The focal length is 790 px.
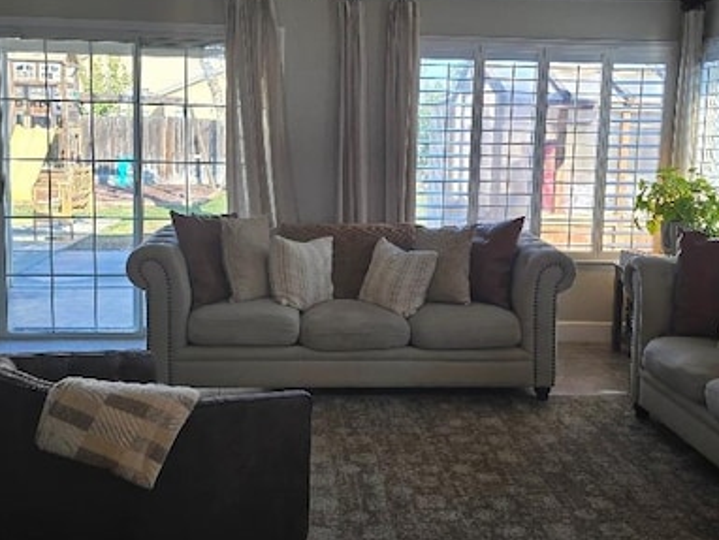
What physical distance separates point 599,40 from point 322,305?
269 centimetres

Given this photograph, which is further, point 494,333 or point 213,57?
point 213,57

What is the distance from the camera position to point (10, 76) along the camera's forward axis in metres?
5.00

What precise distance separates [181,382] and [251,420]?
6.97ft

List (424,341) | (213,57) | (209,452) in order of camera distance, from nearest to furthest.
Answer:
(209,452), (424,341), (213,57)

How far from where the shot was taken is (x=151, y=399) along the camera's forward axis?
82.3 inches

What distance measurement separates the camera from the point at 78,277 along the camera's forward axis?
5299mm

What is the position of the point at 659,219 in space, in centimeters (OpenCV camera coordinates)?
(191, -33, 502)

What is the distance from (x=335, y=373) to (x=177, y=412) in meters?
2.24

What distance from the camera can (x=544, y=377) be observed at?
4339 mm

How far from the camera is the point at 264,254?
4443 mm

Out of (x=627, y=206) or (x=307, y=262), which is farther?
(x=627, y=206)

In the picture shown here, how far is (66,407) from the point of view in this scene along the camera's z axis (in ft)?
6.85

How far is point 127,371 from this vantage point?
2.70 m

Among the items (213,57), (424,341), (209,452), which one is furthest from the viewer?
(213,57)

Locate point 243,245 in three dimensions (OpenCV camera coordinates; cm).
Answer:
(-65, -14, 441)

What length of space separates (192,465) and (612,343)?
391cm

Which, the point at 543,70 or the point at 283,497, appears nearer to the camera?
the point at 283,497

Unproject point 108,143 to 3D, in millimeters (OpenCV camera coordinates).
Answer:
(-1649, -829, 5137)

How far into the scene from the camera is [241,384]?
4247mm

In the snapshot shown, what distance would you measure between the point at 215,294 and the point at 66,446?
90.5 inches

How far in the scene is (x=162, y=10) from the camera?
16.3 ft

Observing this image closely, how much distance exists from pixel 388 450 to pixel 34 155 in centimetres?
310
